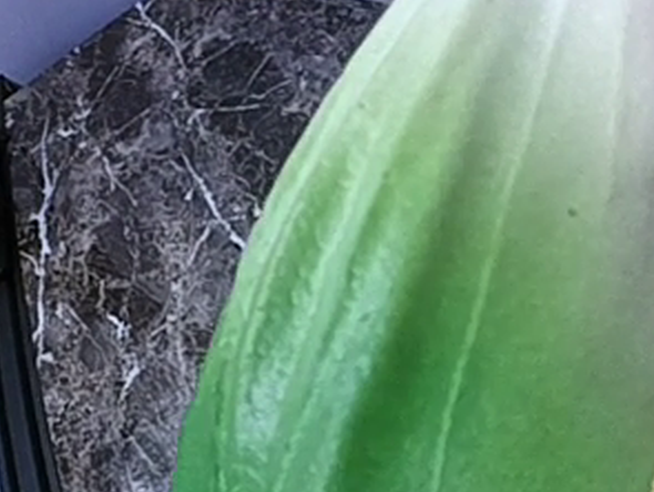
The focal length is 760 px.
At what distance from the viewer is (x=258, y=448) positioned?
0.070 meters

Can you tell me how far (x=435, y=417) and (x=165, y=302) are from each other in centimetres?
50.4

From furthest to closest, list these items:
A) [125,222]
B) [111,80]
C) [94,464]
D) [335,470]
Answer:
[111,80], [125,222], [94,464], [335,470]

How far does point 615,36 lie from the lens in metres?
0.067

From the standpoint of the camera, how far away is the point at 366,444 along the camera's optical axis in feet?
0.214

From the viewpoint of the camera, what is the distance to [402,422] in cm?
6.6

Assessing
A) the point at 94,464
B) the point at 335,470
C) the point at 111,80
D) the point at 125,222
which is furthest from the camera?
the point at 111,80

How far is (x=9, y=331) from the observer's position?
60.6 centimetres

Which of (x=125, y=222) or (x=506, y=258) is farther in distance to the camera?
(x=125, y=222)

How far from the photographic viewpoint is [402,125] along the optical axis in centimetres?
6.9

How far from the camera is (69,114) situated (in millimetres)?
728

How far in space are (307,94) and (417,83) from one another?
54.5 centimetres

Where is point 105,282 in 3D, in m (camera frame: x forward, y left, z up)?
(0.588, 0.177, -0.029)

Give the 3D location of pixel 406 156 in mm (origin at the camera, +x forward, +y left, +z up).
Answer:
(68, -7, 8)

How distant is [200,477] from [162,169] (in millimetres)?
571

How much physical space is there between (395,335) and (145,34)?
0.740 m

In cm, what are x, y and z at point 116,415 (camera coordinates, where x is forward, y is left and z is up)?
(51.9, 15.0, -12.0)

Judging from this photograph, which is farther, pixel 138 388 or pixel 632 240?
pixel 138 388

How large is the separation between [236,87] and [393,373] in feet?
1.966

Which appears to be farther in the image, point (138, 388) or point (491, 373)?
point (138, 388)

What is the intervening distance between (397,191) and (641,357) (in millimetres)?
29

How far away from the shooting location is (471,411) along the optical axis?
6.6 cm

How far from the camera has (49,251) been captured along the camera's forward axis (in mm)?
635
